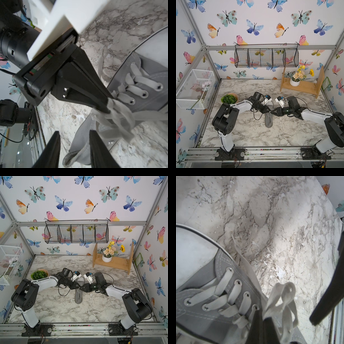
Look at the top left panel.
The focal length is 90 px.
Query: What is the distance between the camera and the sneaker located at (164,75)? Tell me briefly.
Result: About 12.0 centimetres from the camera.
Query: camera to the surface at (29,162) distance pls
Tell me briefly.
Result: 33.8 centimetres or so.
Query: checking depth order, the surface at (55,11) or the surface at (114,24) nearer the camera? Tell me briefly.
Result: The closer one is the surface at (55,11).
Query: depth from camera for the surface at (65,116)
Tell me briefly.
Result: Estimated at 27.6 centimetres.
